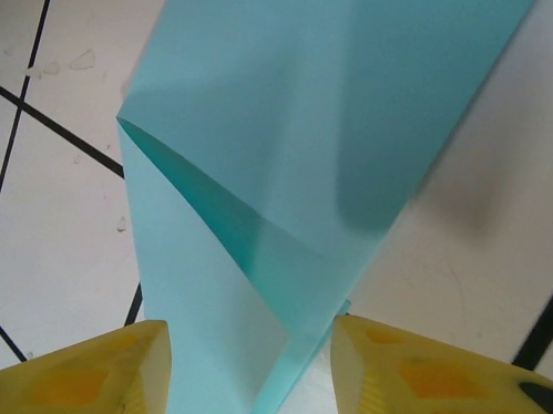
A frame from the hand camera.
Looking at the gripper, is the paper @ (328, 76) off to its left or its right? right
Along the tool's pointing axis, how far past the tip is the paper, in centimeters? 4
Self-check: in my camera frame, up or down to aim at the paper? up
